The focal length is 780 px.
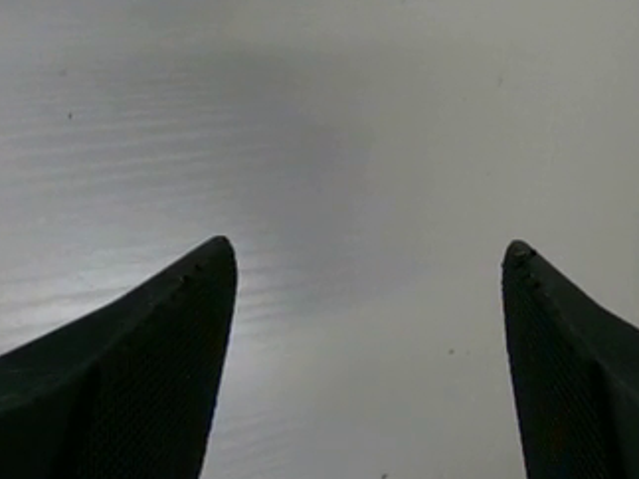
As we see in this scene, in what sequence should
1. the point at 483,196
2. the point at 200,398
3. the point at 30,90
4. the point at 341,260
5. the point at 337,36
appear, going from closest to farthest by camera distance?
the point at 200,398, the point at 30,90, the point at 337,36, the point at 341,260, the point at 483,196

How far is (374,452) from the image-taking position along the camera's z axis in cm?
32.4

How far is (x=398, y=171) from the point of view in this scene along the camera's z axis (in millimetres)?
290

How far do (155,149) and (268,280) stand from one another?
62 millimetres

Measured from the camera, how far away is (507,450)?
36.8cm

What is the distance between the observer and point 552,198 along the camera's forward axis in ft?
1.115

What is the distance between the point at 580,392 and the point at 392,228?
0.210 m

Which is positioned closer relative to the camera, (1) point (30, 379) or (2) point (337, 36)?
(1) point (30, 379)

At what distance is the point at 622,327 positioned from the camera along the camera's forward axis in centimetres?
10.0

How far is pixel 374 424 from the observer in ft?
1.049

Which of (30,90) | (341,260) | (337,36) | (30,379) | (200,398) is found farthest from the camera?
(341,260)

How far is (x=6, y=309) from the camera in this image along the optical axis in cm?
23.2

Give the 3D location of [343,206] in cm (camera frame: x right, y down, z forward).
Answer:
(0.9, -1.2, 28.1)

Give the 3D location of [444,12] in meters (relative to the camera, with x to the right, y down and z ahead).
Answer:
(0.046, -0.084, 0.281)

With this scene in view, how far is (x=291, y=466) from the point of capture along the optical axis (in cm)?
30.3

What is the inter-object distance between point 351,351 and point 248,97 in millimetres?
108

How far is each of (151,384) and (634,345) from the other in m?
0.061

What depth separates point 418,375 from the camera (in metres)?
0.324

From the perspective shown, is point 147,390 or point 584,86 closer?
point 147,390

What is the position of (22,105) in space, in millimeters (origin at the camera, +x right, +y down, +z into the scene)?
(-81, -37, 217)

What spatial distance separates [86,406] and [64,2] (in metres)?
0.160

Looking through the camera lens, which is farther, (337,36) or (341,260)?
(341,260)

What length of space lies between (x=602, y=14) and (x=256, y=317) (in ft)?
0.651
